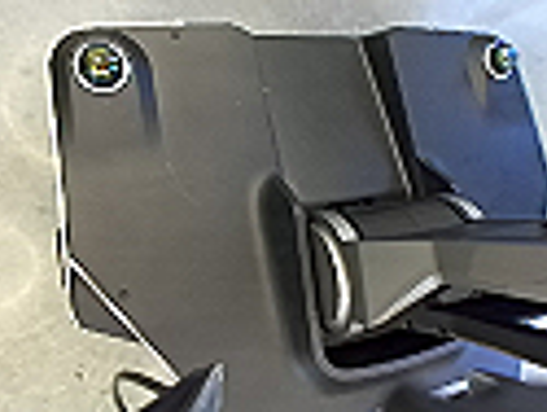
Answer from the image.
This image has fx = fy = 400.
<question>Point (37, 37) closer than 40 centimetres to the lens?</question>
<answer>no</answer>
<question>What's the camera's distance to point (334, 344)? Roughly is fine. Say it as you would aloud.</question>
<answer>forty-four centimetres</answer>
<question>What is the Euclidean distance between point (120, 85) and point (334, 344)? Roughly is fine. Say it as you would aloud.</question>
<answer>thirty-six centimetres</answer>
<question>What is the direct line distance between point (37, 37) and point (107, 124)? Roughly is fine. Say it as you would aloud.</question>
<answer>forty centimetres</answer>
